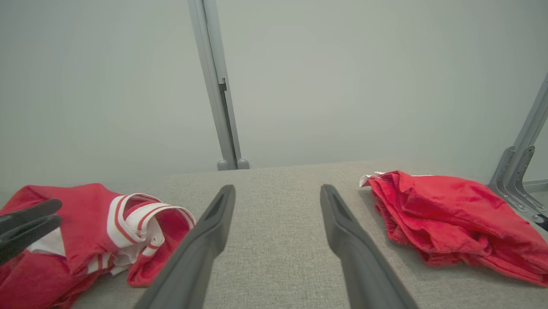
Question: What depth does the camera see the garment at 86,214 at? A rough figure will do.
Answer: Around 202mm.

Question: Checking: how far is point 181,210 from my camera right now? A rough figure will do.
Answer: Around 228mm.

Question: If you stretched a string from the garment at 86,214 straight to point 296,237, how long would it be? A rough figure will do.
Answer: Around 216mm.

Question: Give the depth of point 296,237 relative to the camera. A rough figure will do.
Answer: Around 244mm.

Question: Which one is deeper in the image, point 387,202 or point 279,100?
Answer: Point 279,100.

Question: Point 165,17 — depth? A rough figure will do.
Answer: Around 540mm.

Question: Which has the larger depth value, point 381,68 or point 101,204?
Answer: Point 381,68.

Question: Estimate how far point 101,204 lies from point 279,100 in the physical scene. A rough figure will do.
Answer: Around 540mm.

